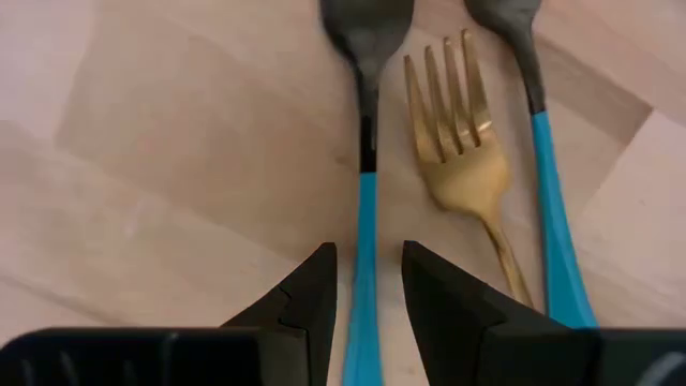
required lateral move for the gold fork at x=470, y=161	Right
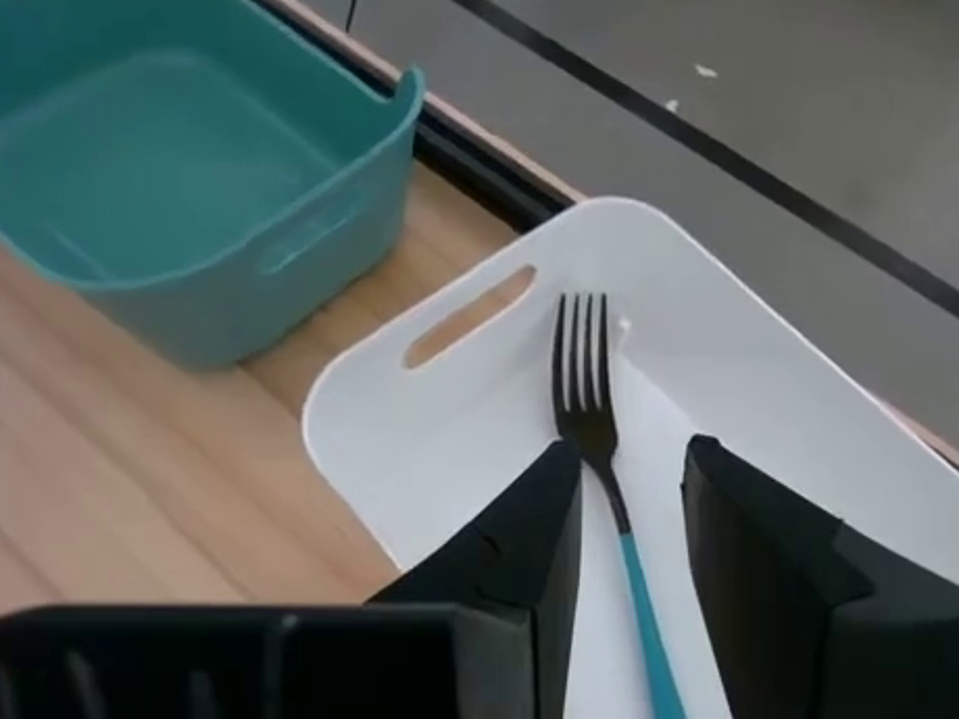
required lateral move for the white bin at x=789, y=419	Right
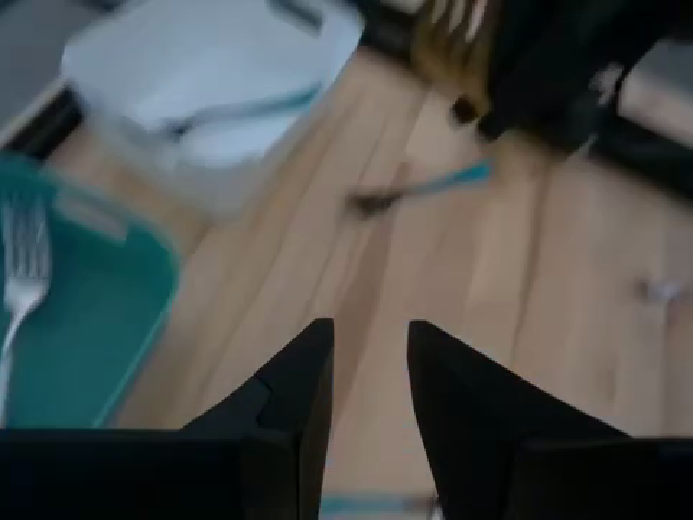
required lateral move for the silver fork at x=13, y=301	Left
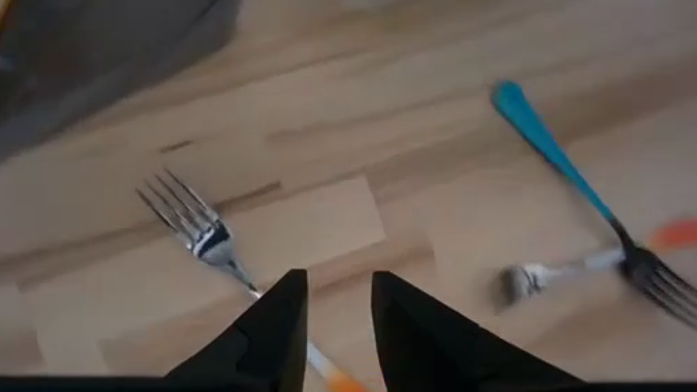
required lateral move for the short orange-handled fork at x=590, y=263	Right
